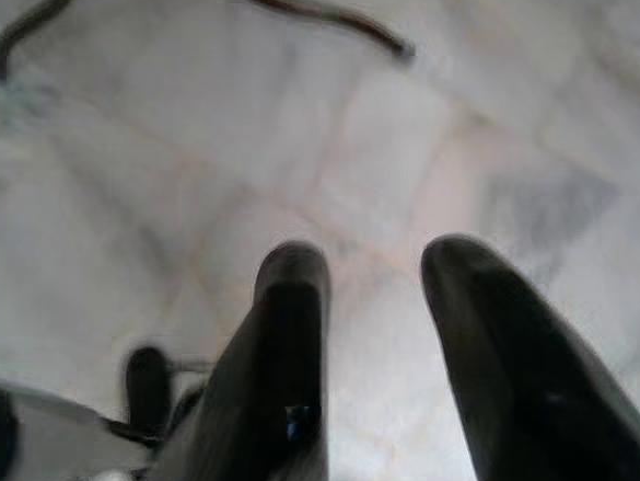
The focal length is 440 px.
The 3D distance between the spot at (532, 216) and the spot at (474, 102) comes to 19cm.
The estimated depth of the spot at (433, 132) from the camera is 64cm.
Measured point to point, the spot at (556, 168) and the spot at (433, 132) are 19cm apart.
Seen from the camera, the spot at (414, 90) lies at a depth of 65cm.
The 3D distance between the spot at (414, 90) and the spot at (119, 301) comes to 53cm.
